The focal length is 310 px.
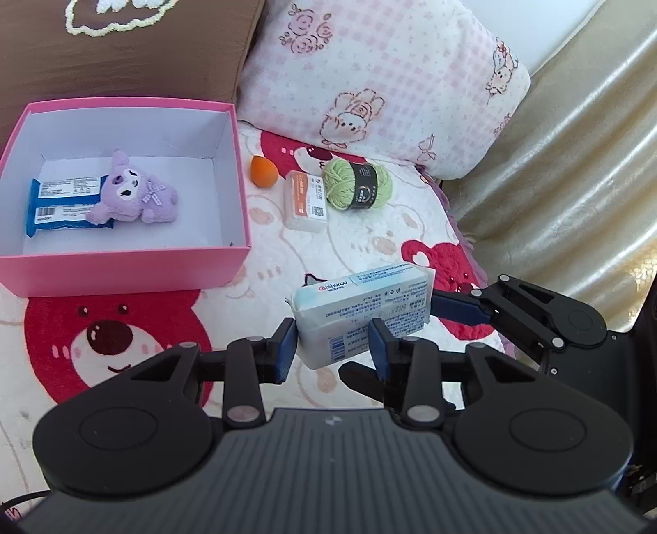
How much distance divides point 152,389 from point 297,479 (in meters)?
0.044

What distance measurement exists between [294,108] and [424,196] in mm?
334

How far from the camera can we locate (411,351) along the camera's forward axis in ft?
0.335

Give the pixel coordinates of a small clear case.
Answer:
[306, 201]

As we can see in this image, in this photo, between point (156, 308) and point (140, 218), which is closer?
point (156, 308)

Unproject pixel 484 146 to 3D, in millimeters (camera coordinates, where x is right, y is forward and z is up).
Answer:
(401, 697, 280)

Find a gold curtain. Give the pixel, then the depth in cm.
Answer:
(567,164), 64.9 cm

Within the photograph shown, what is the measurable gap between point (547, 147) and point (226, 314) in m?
0.902

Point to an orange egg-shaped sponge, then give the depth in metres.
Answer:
(263, 172), 0.430 metres

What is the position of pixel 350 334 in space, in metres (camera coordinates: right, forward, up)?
(0.010, 0.151, -0.041)

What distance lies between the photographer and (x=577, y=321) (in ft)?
0.449

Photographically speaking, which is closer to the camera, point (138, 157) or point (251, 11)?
point (251, 11)

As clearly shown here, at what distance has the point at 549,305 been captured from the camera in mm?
152

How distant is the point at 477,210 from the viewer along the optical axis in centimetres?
91.4

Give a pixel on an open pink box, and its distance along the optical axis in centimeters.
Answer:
(123,262), 22.3 centimeters

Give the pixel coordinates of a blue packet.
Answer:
[62, 203]

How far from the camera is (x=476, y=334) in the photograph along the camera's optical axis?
51.0cm

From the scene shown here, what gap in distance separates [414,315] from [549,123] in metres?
0.847

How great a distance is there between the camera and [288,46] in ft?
1.219

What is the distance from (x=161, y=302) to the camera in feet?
1.002

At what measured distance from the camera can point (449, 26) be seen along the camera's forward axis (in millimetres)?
391

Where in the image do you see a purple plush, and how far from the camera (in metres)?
(136,192), 0.300 metres
